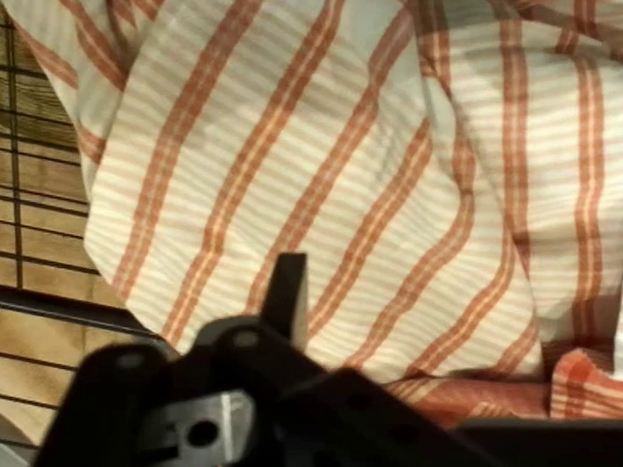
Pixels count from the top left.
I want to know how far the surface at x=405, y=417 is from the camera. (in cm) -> 8.8 centimeters
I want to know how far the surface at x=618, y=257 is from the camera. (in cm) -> 25.4 centimeters
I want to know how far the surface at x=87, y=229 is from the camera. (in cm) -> 26.7 centimeters
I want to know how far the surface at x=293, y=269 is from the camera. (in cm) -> 14.7 centimeters
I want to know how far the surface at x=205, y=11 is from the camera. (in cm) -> 22.9 centimeters
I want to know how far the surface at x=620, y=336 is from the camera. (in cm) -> 25.5 centimeters
